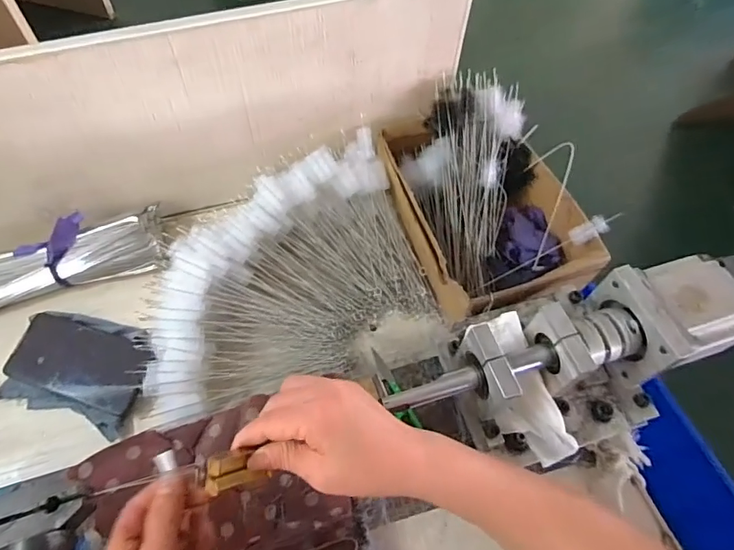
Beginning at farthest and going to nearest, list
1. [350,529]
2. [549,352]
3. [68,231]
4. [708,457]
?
[708,457] > [68,231] > [350,529] > [549,352]

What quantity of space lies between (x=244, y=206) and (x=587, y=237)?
0.415m

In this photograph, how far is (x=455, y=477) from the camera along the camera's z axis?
13.59 inches

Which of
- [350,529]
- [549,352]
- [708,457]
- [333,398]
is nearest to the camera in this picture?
[333,398]

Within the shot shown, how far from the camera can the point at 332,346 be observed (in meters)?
0.557

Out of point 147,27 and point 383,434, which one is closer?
point 383,434

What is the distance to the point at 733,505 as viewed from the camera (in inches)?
37.99

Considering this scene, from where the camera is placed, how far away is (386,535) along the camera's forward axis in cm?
47.6

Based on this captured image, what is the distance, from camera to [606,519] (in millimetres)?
350

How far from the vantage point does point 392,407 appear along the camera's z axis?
0.387 metres

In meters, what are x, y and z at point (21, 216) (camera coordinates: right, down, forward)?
(-0.468, -0.081, 0.589)

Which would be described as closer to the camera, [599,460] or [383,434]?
[383,434]

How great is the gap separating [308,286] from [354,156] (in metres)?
0.185

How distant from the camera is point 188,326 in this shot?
0.510 meters

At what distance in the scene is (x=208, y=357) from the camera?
517 millimetres

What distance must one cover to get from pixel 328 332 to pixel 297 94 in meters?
0.294

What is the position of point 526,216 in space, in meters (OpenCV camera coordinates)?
(0.212, -0.082, 0.623)

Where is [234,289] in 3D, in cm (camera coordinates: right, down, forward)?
(-15.9, 1.5, 53.9)

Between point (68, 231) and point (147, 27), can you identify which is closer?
point (147, 27)

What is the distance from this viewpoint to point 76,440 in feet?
1.618

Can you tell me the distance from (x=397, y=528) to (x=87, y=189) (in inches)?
21.51

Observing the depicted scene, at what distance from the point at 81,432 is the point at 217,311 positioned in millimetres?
190

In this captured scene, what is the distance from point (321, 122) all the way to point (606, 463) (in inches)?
19.99
